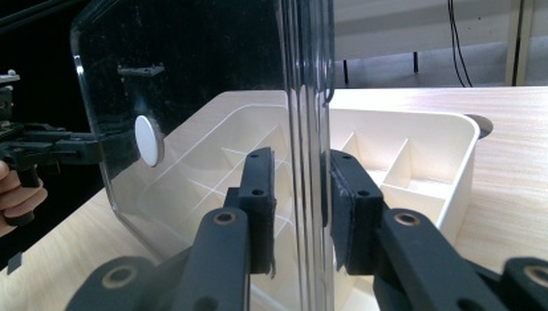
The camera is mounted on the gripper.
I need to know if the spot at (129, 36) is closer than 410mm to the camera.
Yep
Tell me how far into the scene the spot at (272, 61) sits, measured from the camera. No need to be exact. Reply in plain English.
From the lens, the spot at (272, 61) is about 112mm away.
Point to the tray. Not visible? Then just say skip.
(417, 149)
